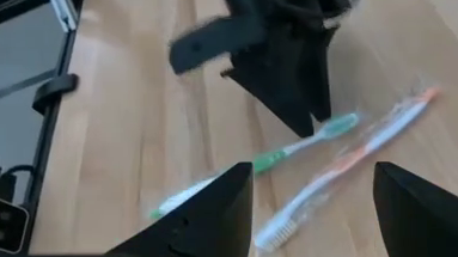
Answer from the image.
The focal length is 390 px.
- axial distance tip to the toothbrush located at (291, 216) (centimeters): 14
